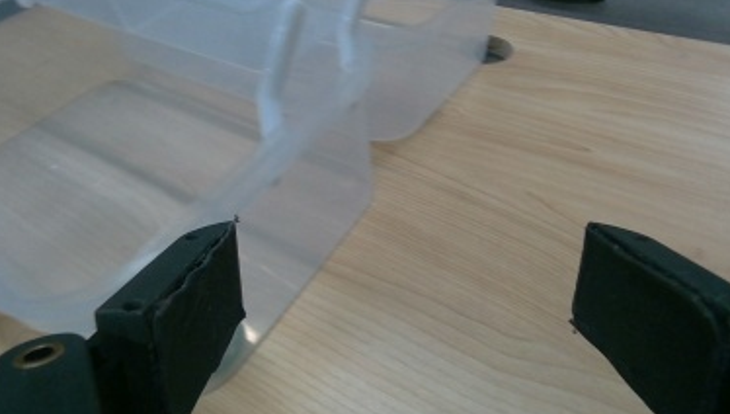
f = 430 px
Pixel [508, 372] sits 20 centimetres from the camera.
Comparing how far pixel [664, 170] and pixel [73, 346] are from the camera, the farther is pixel [664, 170].
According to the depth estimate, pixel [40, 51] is 47 centimetres from the camera.
